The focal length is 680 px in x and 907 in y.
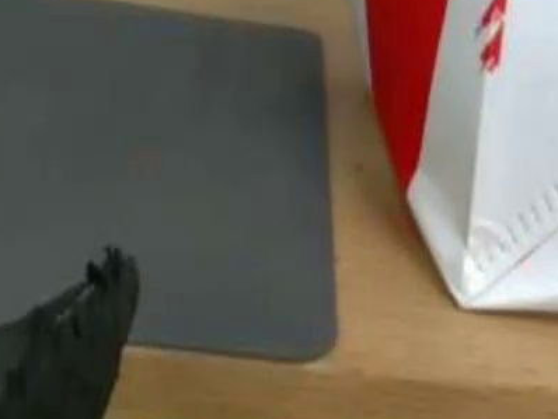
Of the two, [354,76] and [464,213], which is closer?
[464,213]

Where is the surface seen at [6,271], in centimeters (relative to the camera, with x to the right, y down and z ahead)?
(-9.5, 1.7, 25.1)

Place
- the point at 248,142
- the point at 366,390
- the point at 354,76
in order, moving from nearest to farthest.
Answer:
the point at 366,390 < the point at 248,142 < the point at 354,76

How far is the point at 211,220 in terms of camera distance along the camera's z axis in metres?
0.292

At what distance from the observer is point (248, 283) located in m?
0.252

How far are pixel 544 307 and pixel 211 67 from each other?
0.282 metres

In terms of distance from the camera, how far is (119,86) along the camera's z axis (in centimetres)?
41.8

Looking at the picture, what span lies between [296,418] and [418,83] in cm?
10.9

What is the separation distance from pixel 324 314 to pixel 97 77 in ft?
0.772

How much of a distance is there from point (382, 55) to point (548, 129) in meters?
0.080

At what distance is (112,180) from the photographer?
319 millimetres

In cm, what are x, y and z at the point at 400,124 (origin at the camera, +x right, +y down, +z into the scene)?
(5.0, -2.6, 27.5)

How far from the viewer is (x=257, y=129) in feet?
1.258

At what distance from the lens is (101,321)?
0.118m

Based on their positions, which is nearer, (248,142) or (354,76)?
(248,142)

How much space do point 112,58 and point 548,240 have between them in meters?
0.308

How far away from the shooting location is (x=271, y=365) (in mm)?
214

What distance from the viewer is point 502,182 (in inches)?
9.18

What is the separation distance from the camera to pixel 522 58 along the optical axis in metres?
0.226

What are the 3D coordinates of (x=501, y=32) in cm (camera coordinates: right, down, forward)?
(7.6, -4.5, 22.7)

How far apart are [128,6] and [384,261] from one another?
1.185ft

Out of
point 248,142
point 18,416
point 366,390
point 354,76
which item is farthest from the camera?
point 354,76
